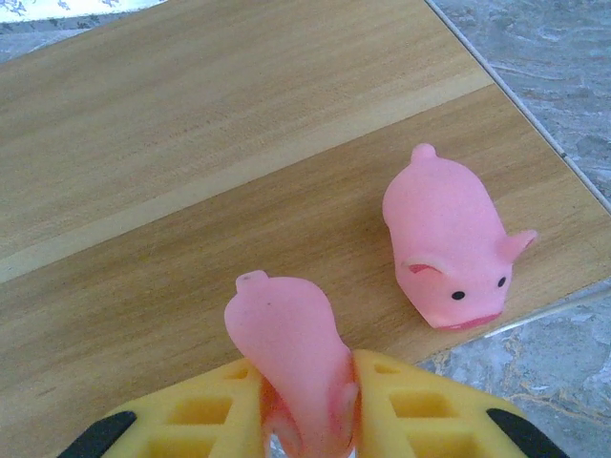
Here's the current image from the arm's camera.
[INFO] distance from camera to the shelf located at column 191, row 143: 14.6 cm
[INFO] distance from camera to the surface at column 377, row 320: 11.1 cm
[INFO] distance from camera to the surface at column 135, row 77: 16.5 cm
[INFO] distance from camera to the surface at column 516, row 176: 12.5 cm
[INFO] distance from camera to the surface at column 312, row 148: 13.9 cm
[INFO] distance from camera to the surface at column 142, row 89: 16.1 cm
